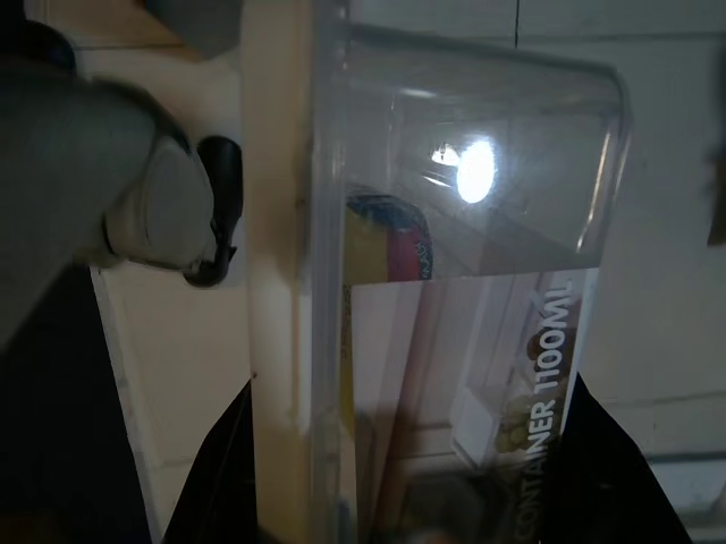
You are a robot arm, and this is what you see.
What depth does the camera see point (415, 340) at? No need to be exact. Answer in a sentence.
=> The distance from the camera to point (415, 340) is 0.07 meters.
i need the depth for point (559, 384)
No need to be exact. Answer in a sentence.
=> Point (559, 384) sits 0.07 meters from the camera.
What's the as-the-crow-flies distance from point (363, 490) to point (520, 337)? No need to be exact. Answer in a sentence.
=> A string stretched from point (363, 490) to point (520, 337) would measure 0.03 meters.
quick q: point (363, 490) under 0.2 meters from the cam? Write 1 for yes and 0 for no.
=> 1
